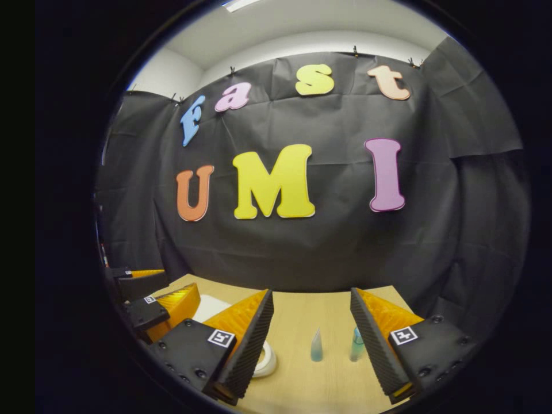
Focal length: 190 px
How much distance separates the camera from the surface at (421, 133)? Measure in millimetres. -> Around 582mm
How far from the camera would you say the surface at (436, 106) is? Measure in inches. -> Around 22.2in
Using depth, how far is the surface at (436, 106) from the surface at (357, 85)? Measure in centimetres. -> Around 50.6cm
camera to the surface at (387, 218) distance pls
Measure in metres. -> Around 0.615m
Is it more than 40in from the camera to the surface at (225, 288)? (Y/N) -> N
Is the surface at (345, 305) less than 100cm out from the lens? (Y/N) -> Y
